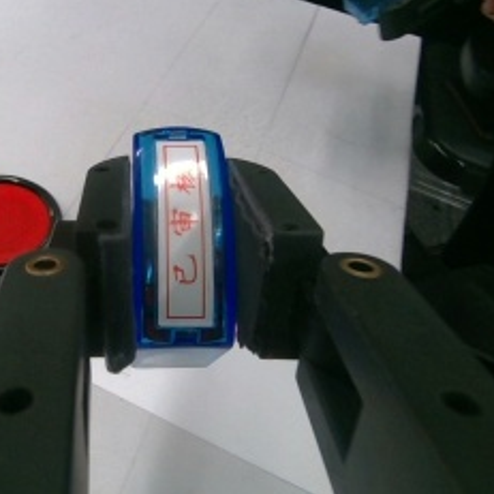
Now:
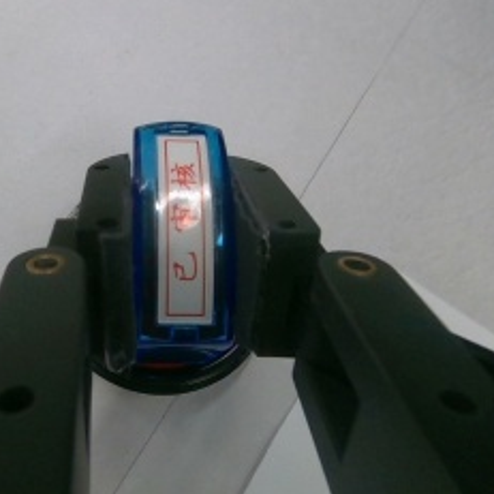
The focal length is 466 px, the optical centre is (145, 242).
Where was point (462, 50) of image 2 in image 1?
[180, 109]
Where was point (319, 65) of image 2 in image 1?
[96, 122]
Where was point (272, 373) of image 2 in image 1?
hidden
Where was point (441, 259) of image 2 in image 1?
hidden
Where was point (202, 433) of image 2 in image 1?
hidden
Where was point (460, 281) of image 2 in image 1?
hidden
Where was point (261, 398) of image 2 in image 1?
hidden
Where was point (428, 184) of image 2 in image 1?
hidden
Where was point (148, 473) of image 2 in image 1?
out of view
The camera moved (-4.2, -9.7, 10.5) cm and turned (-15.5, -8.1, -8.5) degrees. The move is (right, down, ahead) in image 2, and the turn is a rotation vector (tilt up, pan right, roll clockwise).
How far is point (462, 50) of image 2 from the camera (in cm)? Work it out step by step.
Same point in image 1: (180, 109)
Lens distortion: small
With the camera's turn undone = (180, 109) rotated by (15.5, 8.1, 8.5) degrees = (289, -35)
Disparity in x = 289 − 462 = -173 px
Pixels from centre = 289 − 145 = 144 px
Depth = (focal length × move right − pixels from centre × move ahead) ÷ disparity = (466 × (-4.2) − 144 × 10.5) ÷ (-173) = (-1957.2 − 1512) ÷ (-173) = -3469.2 ÷ (-173) = 20.1 cm
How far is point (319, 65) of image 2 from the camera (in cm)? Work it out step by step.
Same point in image 1: (96, 122)
Lens distortion: small
With the camera's turn undone = (96, 122) rotated by (15.5, 8.1, 8.5) degrees = (191, -27)
Disparity in x = 191 − 319 = -128 px
Pixels from centre = 191 − 145 = 46 px
Depth = (focal length × move right − pixels from centre × move ahead) ÷ disparity = (466 × (-4.2) − 46 × 10.5) ÷ (-128) = (-1957.2 − 483) ÷ (-128) = -2440.2 ÷ (-128) = 19.1 cm
